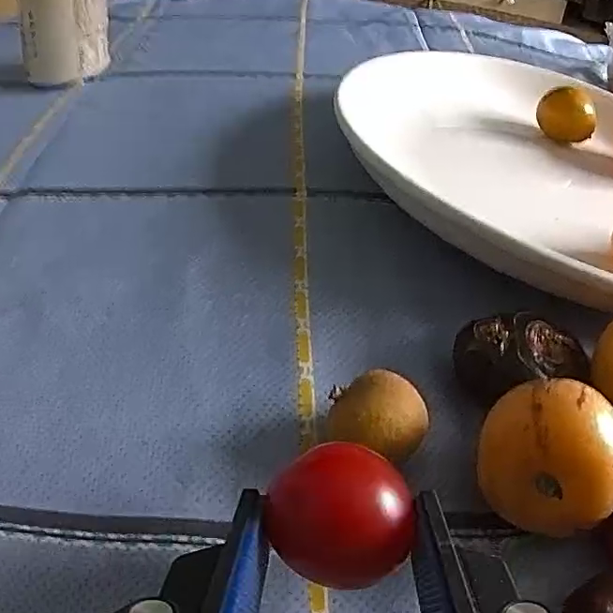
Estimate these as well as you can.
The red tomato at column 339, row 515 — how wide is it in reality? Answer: 3.0 centimeters
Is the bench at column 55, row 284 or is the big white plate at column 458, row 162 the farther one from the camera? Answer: The big white plate
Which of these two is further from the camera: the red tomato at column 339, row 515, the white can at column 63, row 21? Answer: The white can
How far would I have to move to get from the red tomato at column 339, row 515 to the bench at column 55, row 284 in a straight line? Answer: 16.0 centimeters
